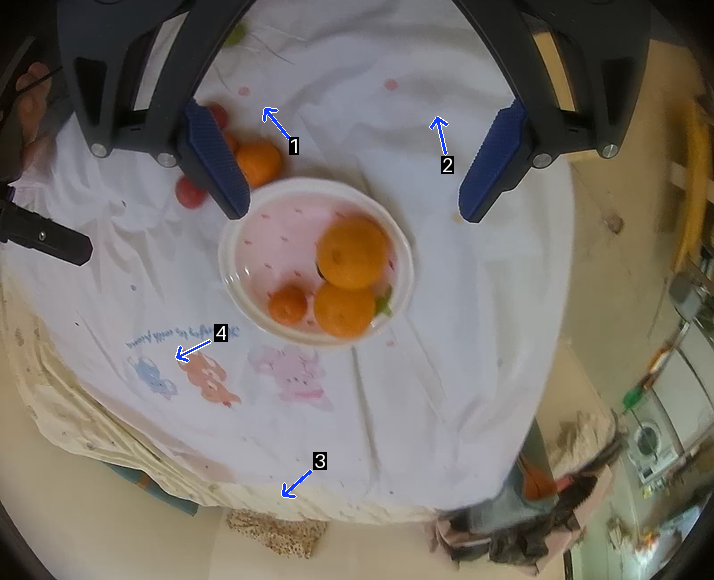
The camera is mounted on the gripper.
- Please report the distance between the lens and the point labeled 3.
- 76.6 cm
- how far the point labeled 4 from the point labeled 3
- 72.3 cm
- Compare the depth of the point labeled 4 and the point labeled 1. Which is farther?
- The point labeled 4
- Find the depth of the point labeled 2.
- 17.7 cm
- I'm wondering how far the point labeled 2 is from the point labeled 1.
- 14.4 cm
